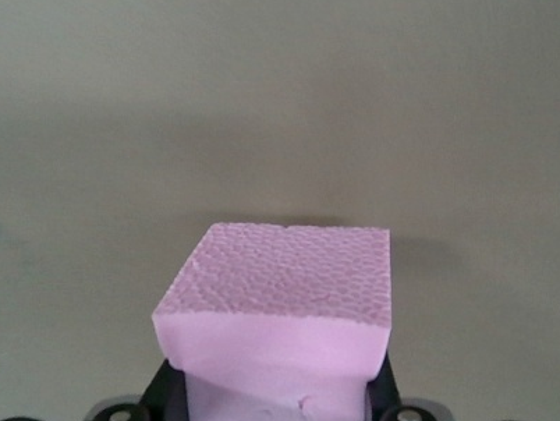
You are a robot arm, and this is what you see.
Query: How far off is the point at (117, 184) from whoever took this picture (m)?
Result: 0.225 m.
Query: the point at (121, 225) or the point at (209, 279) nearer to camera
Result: The point at (209, 279) sits closer.
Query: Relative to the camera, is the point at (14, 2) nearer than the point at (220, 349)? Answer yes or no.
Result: no
